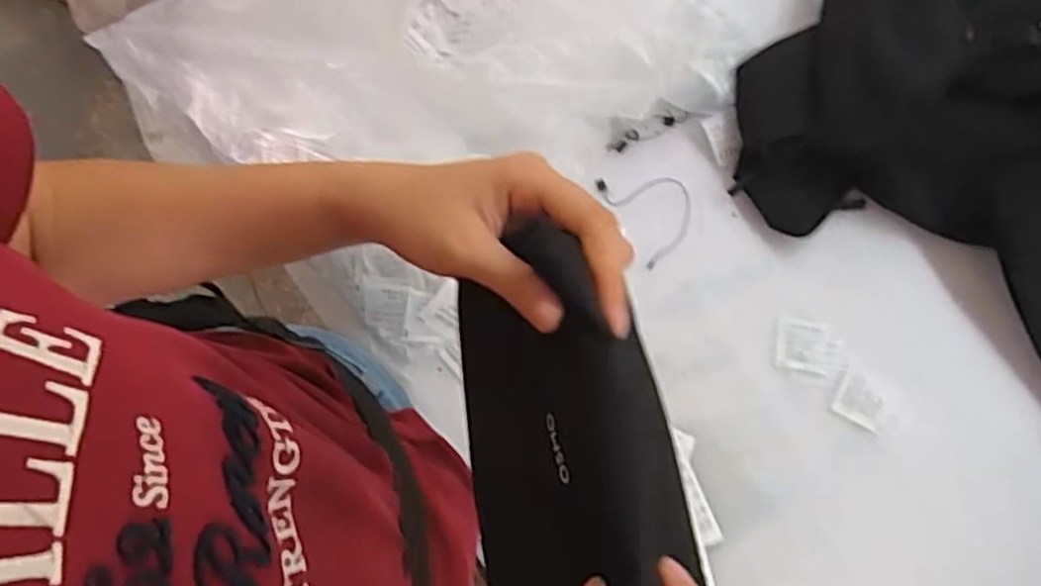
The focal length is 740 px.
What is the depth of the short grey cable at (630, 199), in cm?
60.5
